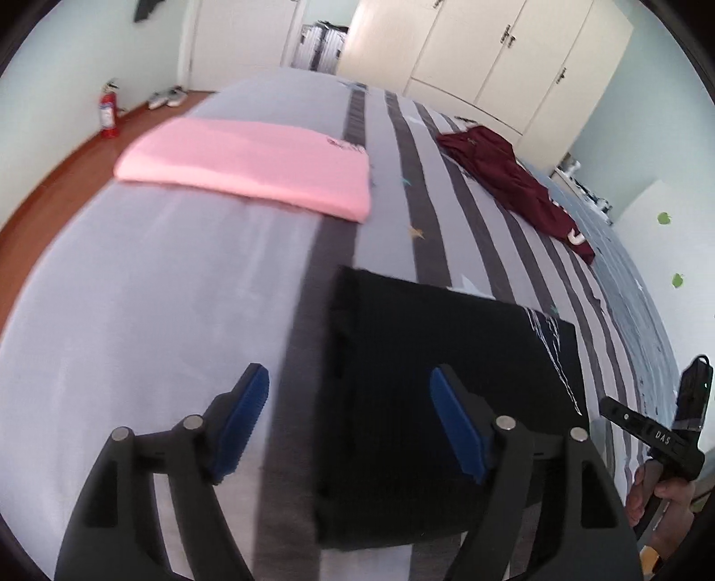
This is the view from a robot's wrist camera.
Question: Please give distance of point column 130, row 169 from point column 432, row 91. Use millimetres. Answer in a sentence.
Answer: The real-world distance between point column 130, row 169 and point column 432, row 91 is approximately 1480 mm.

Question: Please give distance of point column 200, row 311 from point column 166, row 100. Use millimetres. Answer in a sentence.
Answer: The real-world distance between point column 200, row 311 and point column 166, row 100 is approximately 2084 mm.

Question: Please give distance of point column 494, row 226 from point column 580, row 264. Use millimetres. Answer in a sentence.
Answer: The real-world distance between point column 494, row 226 and point column 580, row 264 is approximately 296 mm.

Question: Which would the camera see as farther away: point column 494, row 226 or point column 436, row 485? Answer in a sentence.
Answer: Of point column 494, row 226 and point column 436, row 485, the more distant from the viewpoint is point column 494, row 226.

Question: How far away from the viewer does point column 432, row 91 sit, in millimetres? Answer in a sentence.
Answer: Along the camera's viewing axis, point column 432, row 91 is 1139 mm out.

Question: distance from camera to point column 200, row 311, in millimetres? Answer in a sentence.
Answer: From where the picture was taken, point column 200, row 311 is about 175 mm away.

